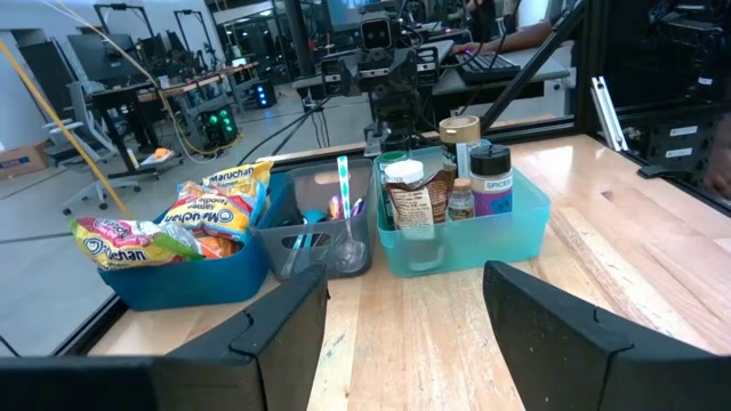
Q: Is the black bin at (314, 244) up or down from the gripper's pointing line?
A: down
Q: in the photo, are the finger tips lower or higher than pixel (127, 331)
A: higher
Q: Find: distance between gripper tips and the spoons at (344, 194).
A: 15.8 inches
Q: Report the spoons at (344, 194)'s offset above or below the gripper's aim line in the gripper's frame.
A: down: 3.9 inches
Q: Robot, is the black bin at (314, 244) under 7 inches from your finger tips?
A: no
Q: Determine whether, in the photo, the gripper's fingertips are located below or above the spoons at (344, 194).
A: below
